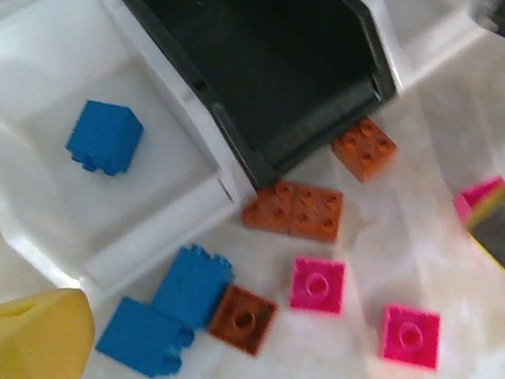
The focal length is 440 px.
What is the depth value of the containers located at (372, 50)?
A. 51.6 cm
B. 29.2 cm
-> B.
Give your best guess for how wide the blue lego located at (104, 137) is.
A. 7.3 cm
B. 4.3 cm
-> B.
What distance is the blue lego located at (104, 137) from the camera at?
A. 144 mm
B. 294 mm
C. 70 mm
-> B.
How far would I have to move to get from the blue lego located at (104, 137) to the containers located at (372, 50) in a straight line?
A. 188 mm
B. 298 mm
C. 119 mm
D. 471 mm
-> A.
